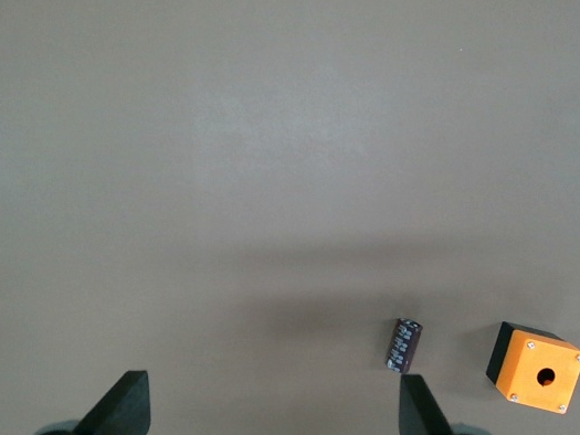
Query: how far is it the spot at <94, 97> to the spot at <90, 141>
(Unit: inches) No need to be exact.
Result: 2 inches.
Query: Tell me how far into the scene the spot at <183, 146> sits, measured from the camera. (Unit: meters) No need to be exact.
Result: 0.53 meters.
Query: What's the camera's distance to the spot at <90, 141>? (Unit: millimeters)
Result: 535 millimeters.
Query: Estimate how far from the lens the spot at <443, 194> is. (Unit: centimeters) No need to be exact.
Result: 52 centimeters.
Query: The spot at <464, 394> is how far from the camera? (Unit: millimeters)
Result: 539 millimeters.
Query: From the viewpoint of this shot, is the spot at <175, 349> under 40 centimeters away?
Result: No.
